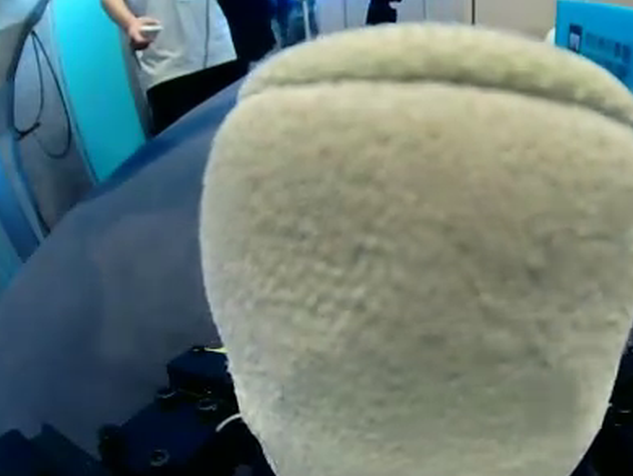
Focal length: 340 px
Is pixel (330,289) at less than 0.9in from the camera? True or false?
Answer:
False.
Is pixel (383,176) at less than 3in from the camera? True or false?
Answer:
True.
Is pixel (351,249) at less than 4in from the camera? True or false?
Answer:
True.
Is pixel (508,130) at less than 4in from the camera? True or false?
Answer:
True.
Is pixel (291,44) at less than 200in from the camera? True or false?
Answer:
True.
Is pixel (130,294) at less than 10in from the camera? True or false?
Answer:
True.
